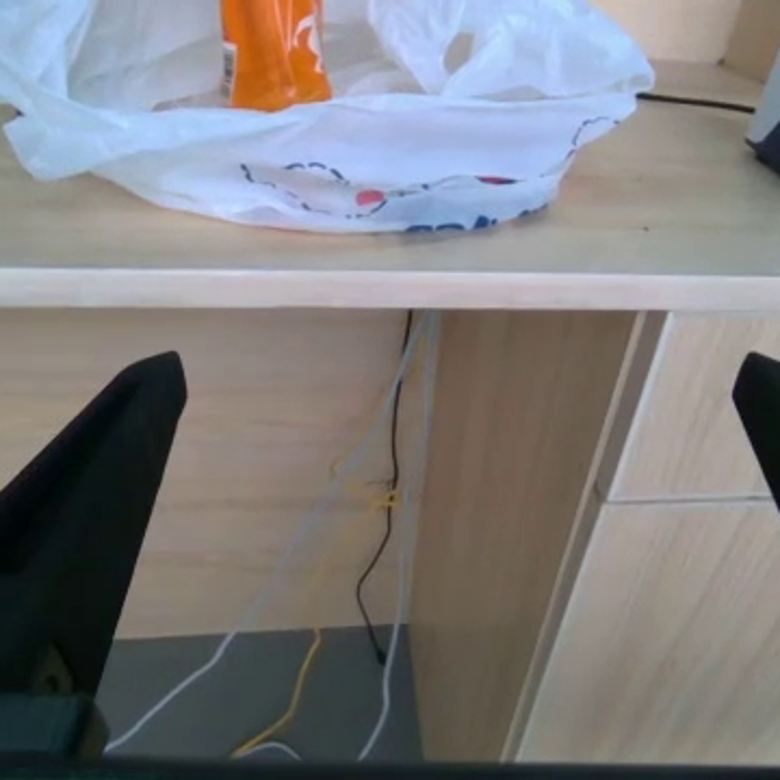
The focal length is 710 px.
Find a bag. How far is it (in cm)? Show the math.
Location: (224, 165)
Edges: (20, 115), (627, 115)
Size in the image = 627 − 20 = 607 px
True size ≈ 28.6 cm
Depth = focal length × true size ÷ size in the image = 710 × 28.6 ÷ 607 = 33.5 cm
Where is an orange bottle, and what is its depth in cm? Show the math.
Location: (271, 55)
Edges: (225, 56), (320, 53)
Size in the image = √((320 − 225)² + (56 − 53)²) = 95 px
True size ≈ 5.6 cm
Depth = focal length × true size ÷ size in the image = 710 × 5.6 ÷ 95 = 41.9 cm
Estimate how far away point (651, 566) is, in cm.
47.3
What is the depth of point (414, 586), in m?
1.062
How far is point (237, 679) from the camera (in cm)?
114.6
